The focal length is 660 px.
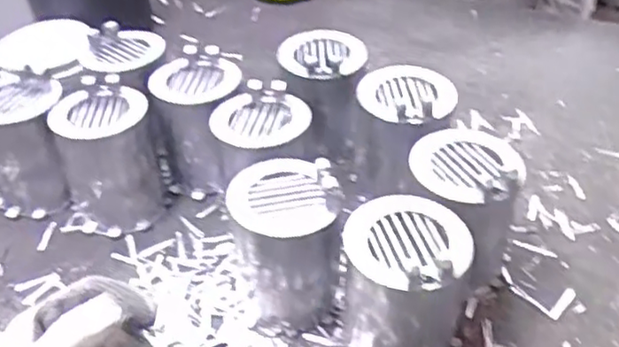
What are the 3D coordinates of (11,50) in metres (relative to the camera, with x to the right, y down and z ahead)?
(-0.363, -0.149, 0.797)

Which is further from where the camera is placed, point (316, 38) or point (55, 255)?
point (316, 38)

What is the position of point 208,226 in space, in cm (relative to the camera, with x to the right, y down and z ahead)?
(-9.9, 5.2, 64.7)

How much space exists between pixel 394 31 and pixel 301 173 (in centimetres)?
46.4

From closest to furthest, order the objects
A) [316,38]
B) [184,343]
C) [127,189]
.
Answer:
[184,343] < [127,189] < [316,38]

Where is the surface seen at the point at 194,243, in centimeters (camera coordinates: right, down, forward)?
(-11.0, 6.7, 62.8)

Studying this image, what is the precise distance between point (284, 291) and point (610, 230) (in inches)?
12.60

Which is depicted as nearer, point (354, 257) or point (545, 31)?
point (354, 257)

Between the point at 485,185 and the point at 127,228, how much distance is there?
344mm

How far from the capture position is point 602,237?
0.620 metres

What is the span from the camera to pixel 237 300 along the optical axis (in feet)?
1.874

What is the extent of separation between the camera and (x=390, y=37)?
0.914 meters

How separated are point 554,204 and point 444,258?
0.259 metres

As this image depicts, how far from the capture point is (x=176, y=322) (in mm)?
558

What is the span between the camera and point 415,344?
530 millimetres

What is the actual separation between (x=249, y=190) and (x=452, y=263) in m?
0.169

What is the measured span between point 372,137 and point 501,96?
9.66 inches

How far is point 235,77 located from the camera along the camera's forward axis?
2.144ft

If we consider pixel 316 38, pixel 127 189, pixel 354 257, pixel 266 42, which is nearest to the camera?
pixel 354 257

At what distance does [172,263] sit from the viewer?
0.609m

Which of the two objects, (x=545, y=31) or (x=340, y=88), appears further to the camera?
(x=545, y=31)

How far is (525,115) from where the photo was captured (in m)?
0.765

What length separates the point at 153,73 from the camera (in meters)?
0.636
